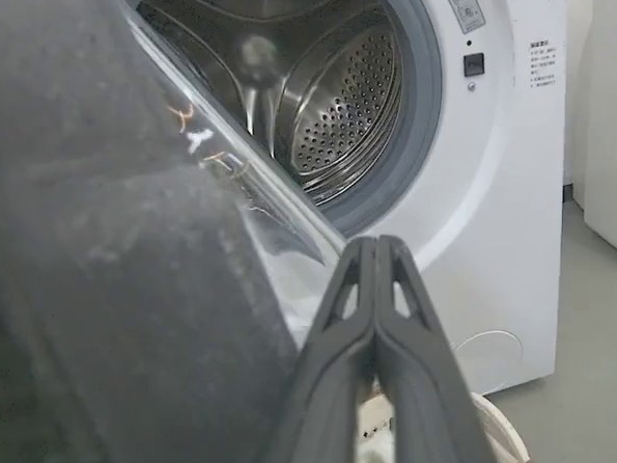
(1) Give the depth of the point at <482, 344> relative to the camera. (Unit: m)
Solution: 0.641 m
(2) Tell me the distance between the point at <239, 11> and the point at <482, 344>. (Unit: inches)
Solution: 23.8 in
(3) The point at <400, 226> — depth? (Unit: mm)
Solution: 563 mm
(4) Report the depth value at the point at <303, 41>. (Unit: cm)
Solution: 81.8 cm
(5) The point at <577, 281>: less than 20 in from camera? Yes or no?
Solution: no
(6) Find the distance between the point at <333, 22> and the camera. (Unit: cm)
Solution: 79.2 cm
